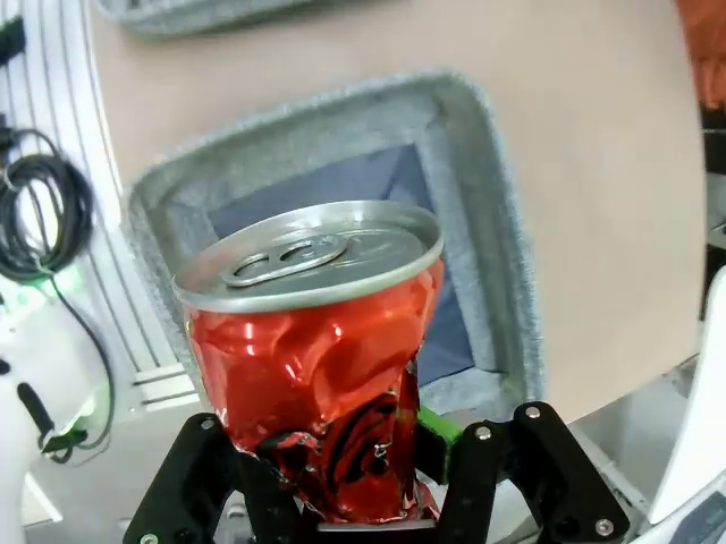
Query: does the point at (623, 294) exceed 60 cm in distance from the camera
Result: no
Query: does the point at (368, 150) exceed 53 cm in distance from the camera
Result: no
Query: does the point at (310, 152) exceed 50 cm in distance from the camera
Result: no
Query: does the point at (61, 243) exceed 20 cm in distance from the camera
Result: yes
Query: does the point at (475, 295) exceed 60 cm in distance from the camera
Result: no
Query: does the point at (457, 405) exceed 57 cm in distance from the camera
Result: no
